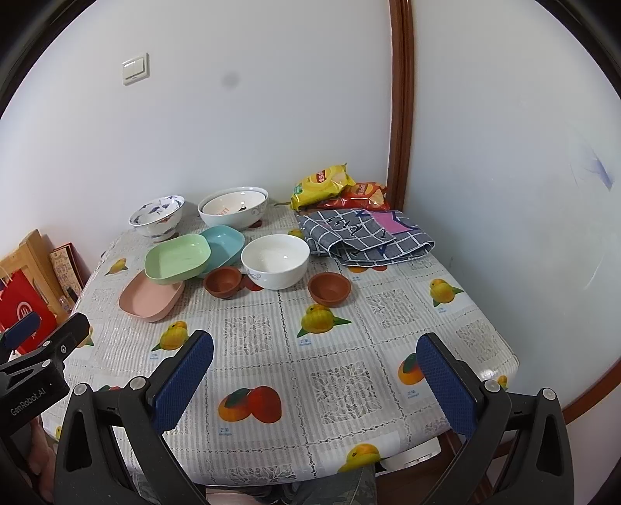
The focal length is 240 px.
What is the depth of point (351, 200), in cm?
62.3
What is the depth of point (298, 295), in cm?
41.9
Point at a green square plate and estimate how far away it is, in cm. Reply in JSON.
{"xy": [177, 257], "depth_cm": 45.3}
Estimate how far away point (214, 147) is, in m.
0.60
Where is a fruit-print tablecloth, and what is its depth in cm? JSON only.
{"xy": [303, 350], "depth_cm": 32.8}
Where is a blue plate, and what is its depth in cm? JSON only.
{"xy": [224, 245], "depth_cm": 52.0}
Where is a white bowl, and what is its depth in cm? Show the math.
Position in the image: (275, 260)
Edges: (241, 262), (308, 262)
Apparent size = 308 - 241 = 67 px
Actual size ≈ 11.7 cm
Depth = focal length · actual size / apparent size = 240 · 11.7 / 67 = 41.9 cm
